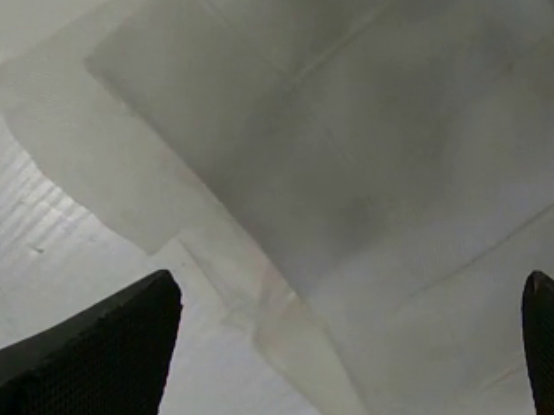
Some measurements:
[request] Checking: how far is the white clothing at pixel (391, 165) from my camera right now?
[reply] roughly 23.6 centimeters
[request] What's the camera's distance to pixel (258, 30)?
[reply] roughly 22.3 centimeters
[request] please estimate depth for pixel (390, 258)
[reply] roughly 24.8 centimeters
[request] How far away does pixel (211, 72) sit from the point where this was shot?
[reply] roughly 22.8 centimeters
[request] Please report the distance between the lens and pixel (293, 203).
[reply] roughly 24.2 centimeters
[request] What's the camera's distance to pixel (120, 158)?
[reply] roughly 23.9 centimeters
